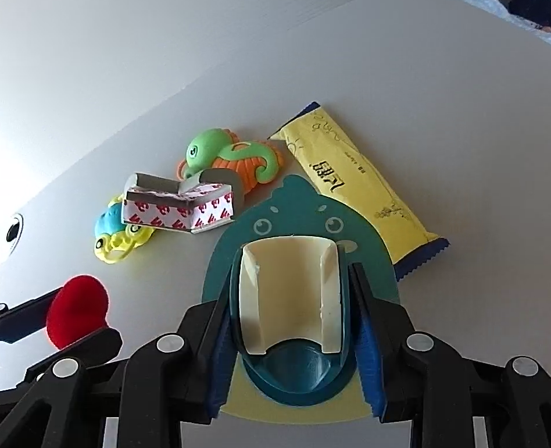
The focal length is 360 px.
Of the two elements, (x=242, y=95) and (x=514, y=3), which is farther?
(x=514, y=3)

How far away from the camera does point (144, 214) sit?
0.741 feet

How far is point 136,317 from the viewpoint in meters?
0.230

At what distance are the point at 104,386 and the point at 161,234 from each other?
195mm

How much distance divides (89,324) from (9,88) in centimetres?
26.9

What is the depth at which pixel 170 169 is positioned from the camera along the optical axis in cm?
29.6

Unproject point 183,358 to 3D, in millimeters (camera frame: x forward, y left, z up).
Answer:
(79, 22, -32)

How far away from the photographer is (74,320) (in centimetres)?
16.1

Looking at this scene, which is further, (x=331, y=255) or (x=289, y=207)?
(x=289, y=207)

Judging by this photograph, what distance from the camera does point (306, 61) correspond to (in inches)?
12.45

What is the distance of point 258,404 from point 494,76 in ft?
0.938

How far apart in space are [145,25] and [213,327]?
1.044 feet

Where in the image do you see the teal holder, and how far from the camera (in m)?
(291, 320), 0.096 m

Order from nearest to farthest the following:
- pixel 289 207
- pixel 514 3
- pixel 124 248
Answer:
1. pixel 289 207
2. pixel 124 248
3. pixel 514 3

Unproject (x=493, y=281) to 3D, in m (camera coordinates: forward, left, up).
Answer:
(0.166, -0.117, -0.034)

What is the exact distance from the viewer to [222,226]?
9.66 inches

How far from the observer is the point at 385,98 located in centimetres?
25.8

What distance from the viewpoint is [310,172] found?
0.715 feet

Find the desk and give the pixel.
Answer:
(500, 145)
